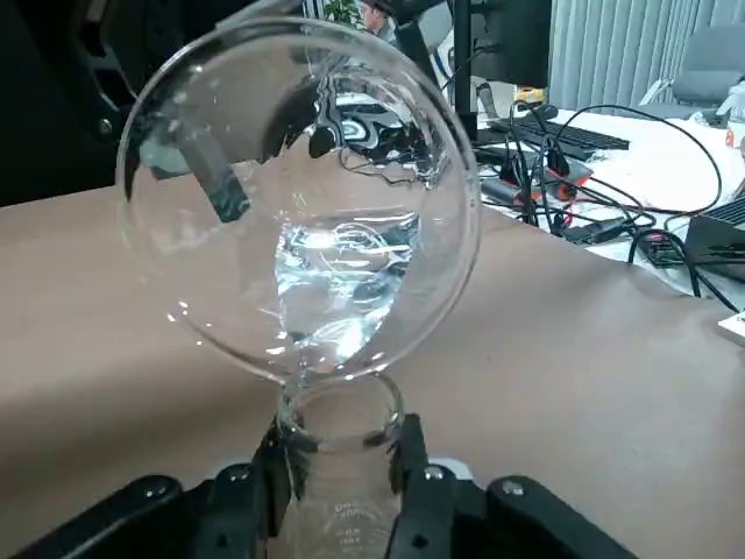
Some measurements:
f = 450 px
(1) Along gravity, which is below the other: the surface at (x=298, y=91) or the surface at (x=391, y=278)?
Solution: The surface at (x=391, y=278)
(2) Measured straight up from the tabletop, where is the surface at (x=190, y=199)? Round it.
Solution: 20 cm
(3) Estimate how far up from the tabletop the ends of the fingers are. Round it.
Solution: 13 cm
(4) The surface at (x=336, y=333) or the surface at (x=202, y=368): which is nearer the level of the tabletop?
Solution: The surface at (x=202, y=368)
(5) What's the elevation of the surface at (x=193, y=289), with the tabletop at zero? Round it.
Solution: 17 cm
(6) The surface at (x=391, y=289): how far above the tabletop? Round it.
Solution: 16 cm
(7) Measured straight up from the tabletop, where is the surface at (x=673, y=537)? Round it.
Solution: 0 cm
